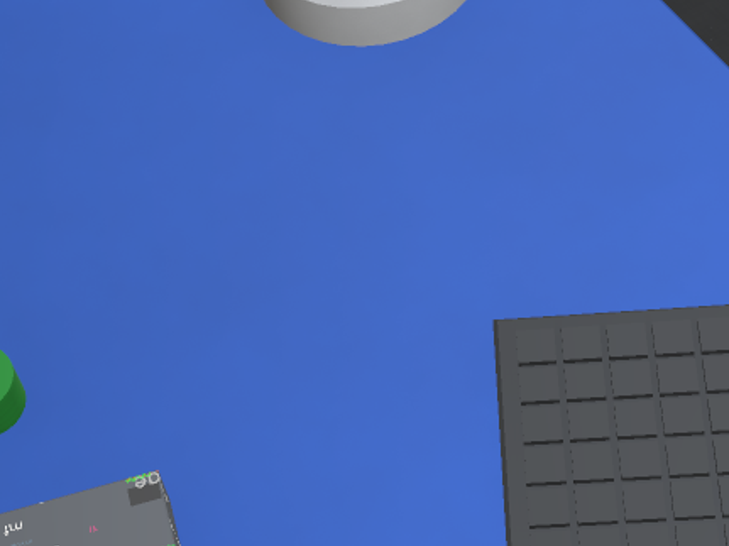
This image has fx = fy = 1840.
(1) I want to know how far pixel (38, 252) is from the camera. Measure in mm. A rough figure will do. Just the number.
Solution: 848
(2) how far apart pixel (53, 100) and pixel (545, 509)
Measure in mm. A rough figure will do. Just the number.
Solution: 333
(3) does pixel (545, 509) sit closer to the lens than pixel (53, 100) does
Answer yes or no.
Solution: yes
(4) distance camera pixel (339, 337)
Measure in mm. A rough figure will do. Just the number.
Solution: 806
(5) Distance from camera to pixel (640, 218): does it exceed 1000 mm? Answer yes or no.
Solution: no
